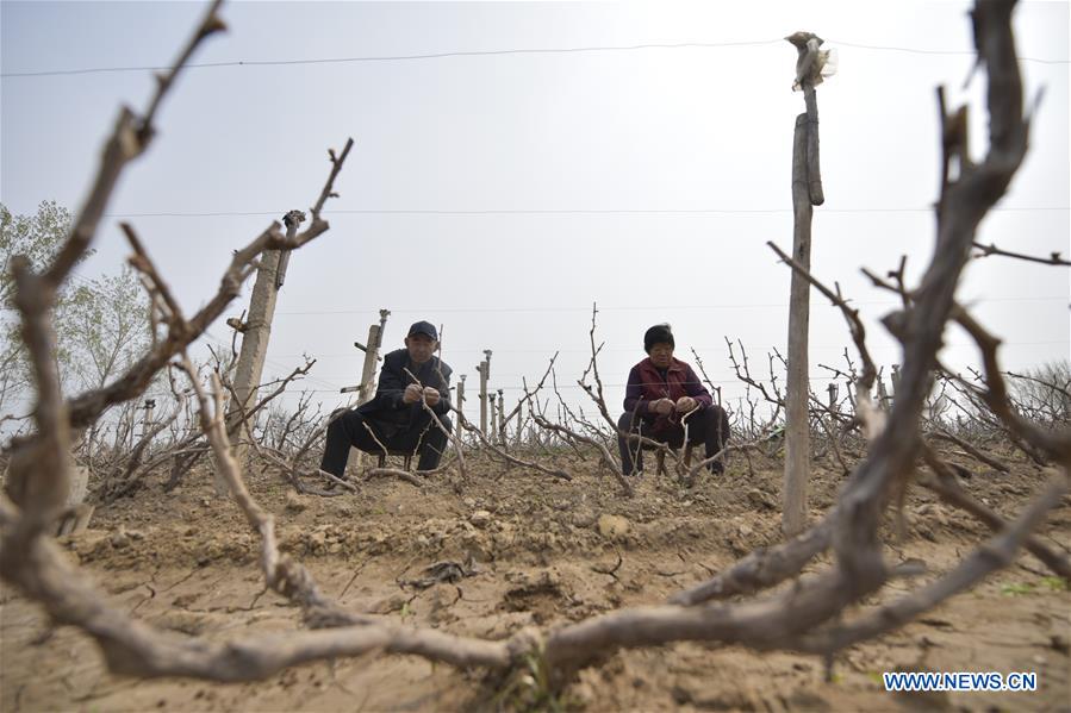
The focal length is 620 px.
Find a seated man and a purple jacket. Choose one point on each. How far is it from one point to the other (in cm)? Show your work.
Seated man: at (398, 407), depth ≈ 373.9 cm
Purple jacket: at (662, 389), depth ≈ 383.2 cm
Gap across the image ≈ 160.6 cm
Depth gap = 383.2 - 373.9 = 9.3 cm
Total distance = √(gap across the image² + depth gap²) = √(160.6² + 9.3²) = 160.9 cm
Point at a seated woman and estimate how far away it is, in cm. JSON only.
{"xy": [667, 405], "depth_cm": 351.4}
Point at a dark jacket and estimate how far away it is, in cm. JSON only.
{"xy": [397, 386], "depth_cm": 394.9}
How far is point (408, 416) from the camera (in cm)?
381.2
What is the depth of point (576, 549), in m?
2.156
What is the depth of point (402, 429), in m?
3.797
